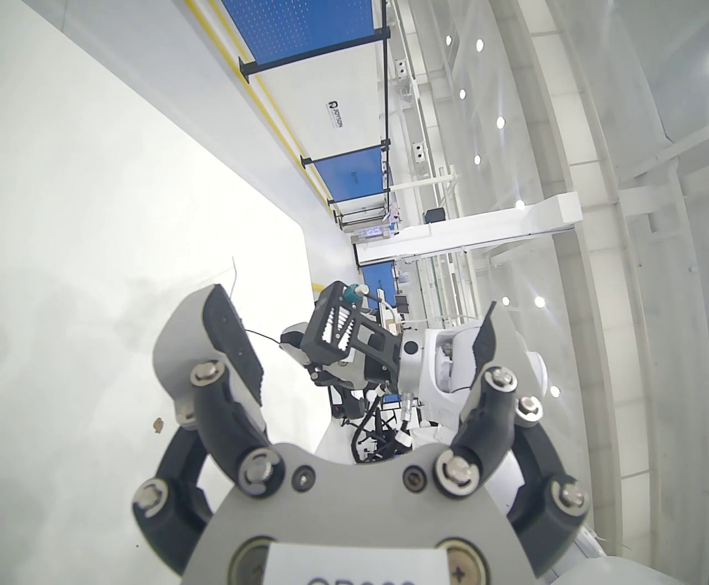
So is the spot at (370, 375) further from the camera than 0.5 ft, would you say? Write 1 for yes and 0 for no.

1

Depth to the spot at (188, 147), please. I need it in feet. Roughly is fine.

1 ft

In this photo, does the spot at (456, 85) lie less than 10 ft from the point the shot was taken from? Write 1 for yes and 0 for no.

0

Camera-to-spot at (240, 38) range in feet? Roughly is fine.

6 ft

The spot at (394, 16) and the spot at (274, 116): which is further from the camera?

The spot at (394, 16)

